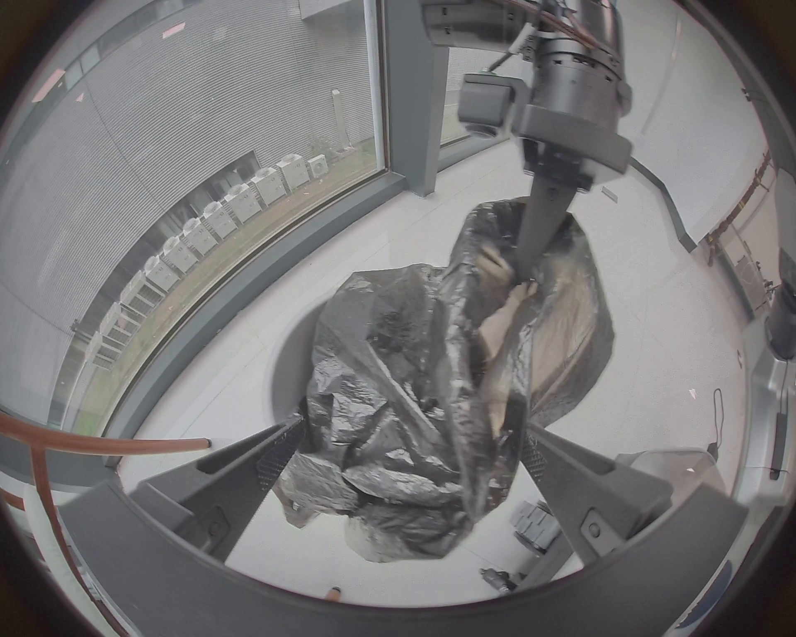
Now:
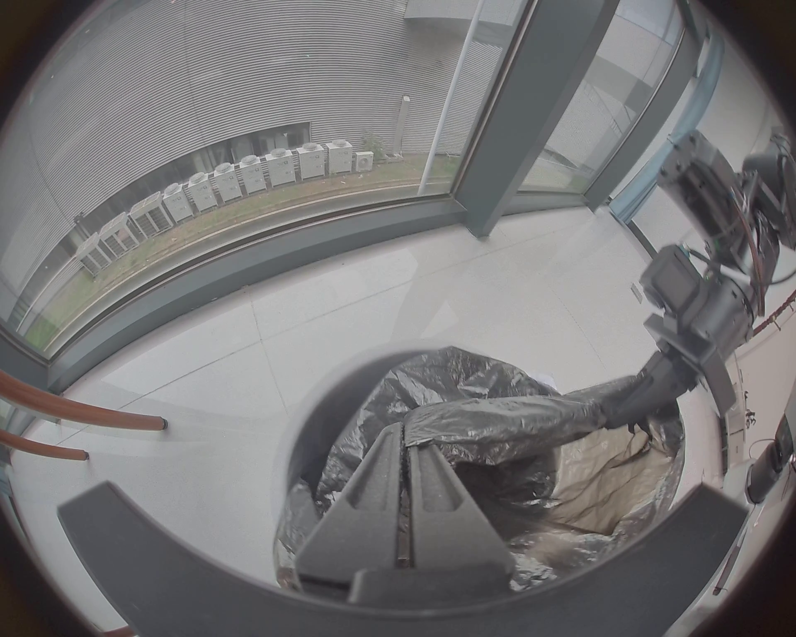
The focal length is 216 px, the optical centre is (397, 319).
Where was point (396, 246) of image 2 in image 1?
[352, 232]
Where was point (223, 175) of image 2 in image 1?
[192, 231]
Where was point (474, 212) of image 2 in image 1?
[412, 176]
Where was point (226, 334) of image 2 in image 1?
[236, 353]
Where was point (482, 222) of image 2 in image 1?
[421, 182]
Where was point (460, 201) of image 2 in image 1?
[397, 171]
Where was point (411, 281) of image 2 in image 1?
[372, 256]
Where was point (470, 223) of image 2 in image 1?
[413, 187]
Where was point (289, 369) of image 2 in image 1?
hidden
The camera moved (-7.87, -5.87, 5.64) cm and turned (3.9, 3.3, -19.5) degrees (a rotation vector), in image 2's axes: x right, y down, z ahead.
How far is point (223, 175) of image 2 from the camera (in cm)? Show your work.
In image 1: (192, 231)
Lens distortion: too large to triangulate
Estimated depth ≈ 28.9 cm
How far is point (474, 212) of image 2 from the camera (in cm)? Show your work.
In image 1: (412, 176)
Lens distortion: too large to triangulate
Estimated depth ≈ 60.5 cm
